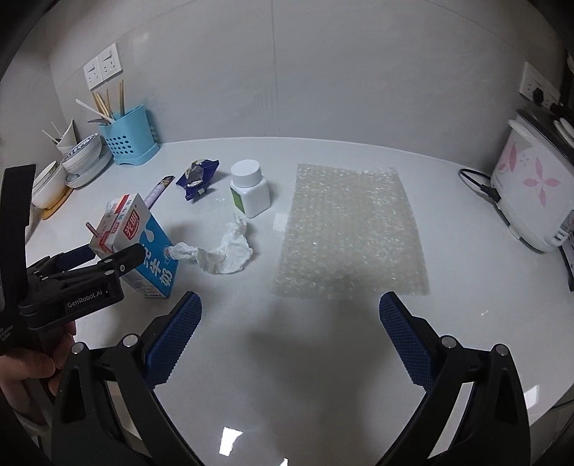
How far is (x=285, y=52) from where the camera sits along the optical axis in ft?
0.97

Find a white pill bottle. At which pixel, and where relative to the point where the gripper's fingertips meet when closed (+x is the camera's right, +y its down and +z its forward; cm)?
[251,188], offset (-5.1, -9.1, 13.4)

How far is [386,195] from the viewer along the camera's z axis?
12.46 inches

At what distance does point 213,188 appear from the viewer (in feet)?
1.13

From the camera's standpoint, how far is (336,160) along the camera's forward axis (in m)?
0.38

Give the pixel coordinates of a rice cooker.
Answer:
[535,194]

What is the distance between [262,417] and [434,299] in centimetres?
22.1

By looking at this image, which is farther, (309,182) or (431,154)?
(431,154)

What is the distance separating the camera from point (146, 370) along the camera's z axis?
0.05m

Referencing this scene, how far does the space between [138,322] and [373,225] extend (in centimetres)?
32.2

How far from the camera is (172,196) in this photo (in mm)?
338

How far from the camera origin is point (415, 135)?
37.3 centimetres

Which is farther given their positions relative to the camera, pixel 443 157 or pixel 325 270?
pixel 443 157

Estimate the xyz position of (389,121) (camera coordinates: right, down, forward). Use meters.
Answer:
(0.192, -0.220, 0.365)

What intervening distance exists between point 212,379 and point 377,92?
48.9 centimetres

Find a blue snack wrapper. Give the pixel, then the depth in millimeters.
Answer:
(197, 176), 316 millimeters

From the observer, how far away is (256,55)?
302 millimetres

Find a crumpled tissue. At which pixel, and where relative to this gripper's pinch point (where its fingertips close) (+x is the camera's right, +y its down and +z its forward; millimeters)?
(224,253), offset (-80, -13, 119)

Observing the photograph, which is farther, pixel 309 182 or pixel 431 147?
pixel 431 147

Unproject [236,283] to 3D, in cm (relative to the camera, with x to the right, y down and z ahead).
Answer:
(-6.2, 5.6, 23.7)

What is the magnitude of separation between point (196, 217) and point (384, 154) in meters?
0.36
